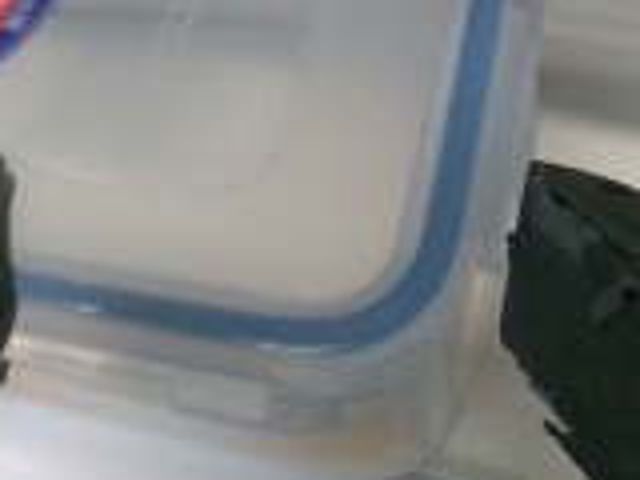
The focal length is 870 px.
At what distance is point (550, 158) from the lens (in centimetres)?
19.8

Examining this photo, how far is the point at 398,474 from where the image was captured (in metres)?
0.176

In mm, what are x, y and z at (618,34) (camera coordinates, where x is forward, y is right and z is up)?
(214, 68, 48)

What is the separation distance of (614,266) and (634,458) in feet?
0.056

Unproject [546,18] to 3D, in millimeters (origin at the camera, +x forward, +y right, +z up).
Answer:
(220, 54, 54)

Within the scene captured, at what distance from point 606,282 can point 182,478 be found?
0.396ft

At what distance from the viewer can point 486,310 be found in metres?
0.183

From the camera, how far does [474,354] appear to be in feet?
0.583

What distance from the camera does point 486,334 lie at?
18.0cm

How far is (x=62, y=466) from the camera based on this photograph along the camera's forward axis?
0.619 feet

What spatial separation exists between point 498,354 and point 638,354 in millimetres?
94

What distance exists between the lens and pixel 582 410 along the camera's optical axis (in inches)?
3.60

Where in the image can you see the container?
(130,42)

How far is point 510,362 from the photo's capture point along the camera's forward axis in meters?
0.175
